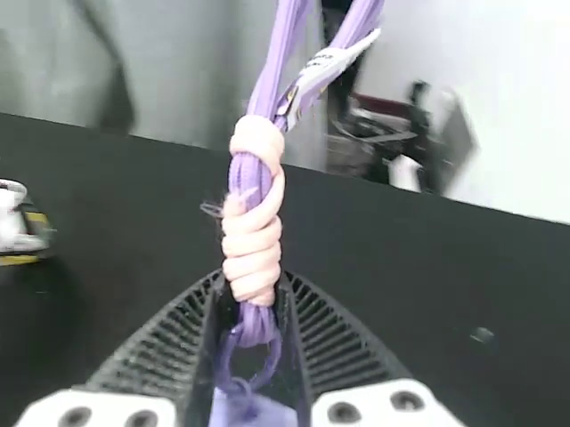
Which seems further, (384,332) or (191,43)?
(191,43)

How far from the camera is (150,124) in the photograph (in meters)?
0.79

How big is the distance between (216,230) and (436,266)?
22.2 cm

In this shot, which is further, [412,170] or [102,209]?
[412,170]

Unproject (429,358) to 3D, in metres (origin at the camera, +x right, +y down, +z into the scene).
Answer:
(0.127, 0.128, 0.345)

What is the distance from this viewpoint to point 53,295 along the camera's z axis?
13.99 inches

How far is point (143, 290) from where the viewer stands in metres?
0.36

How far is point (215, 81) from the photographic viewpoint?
732 millimetres

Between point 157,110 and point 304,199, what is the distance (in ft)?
1.48

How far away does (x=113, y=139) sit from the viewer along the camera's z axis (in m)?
0.47

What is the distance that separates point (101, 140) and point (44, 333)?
0.749 ft

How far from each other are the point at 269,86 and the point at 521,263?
39.5 centimetres

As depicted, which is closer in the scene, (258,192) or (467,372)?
(258,192)

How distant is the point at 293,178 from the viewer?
456 mm

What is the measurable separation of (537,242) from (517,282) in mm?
62

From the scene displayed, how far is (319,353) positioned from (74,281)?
336mm

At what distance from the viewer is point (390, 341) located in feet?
1.15

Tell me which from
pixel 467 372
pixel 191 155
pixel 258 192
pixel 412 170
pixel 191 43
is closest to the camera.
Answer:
pixel 258 192

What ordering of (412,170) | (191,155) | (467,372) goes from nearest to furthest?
(467,372) → (191,155) → (412,170)

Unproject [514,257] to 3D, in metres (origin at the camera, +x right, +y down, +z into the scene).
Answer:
(0.239, 0.051, 0.414)

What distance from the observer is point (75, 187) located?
0.43 metres

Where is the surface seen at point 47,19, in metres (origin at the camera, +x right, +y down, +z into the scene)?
(-0.400, -0.325, 0.697)

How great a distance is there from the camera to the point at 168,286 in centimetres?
36.9
